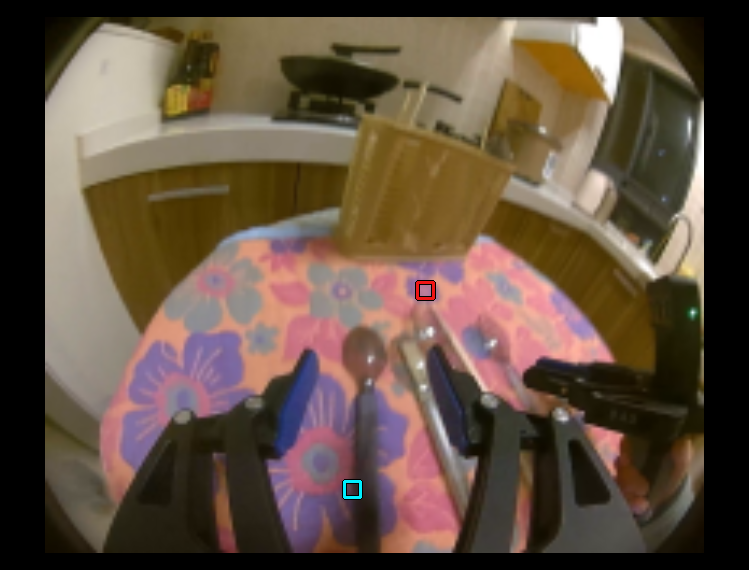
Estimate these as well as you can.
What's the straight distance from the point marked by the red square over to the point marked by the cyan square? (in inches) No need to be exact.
Best guess: 8 inches.
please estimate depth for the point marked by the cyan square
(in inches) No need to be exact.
Maybe 4 inches.
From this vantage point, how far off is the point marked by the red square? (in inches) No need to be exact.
About 10 inches.
